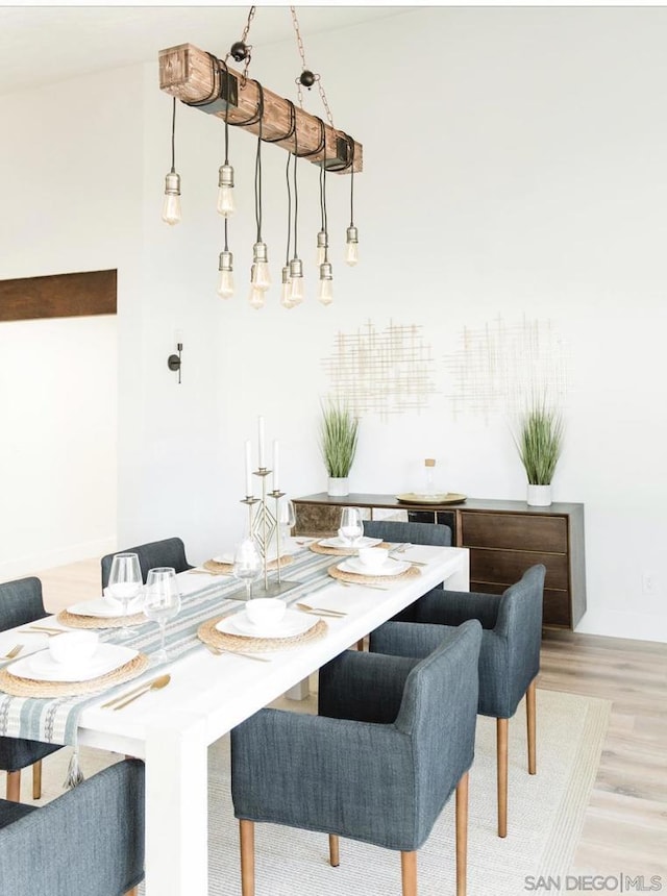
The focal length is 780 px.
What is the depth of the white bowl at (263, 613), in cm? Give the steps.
Edge pixels: (245, 611), (286, 611)
Real span ≈ 10.1 cm
Span in pixels = 286 - 245 = 41 px
Distance from the camera = focal length * real span / span in pixels = 780 * 10.1 / 41 = 192.1 cm
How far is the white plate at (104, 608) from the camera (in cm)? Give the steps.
Edge pixels: (67, 608), (143, 608)
Real span ≈ 20.9 cm
Span in pixels = 143 - 67 = 76 px
Distance from the camera = focal length * real span / span in pixels = 780 * 20.9 / 76 = 214.5 cm
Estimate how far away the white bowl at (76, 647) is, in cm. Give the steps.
Edge pixels: (48, 649), (98, 645)
Real span ≈ 10.6 cm
Span in pixels = sqrt((98 - 48)^2 + (649 - 645)^2) = 50 px
Distance from the camera = focal length * real span / span in pixels = 780 * 10.6 / 50 = 165.4 cm
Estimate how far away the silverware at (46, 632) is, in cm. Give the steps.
Edge pixels: (26, 628), (62, 633)
Real span ≈ 9.4 cm
Span in pixels = sqrt((62 - 26)^2 + (633 - 628)^2) = 36 px
Distance from the camera = focal length * real span / span in pixels = 780 * 9.4 / 36 = 203.7 cm
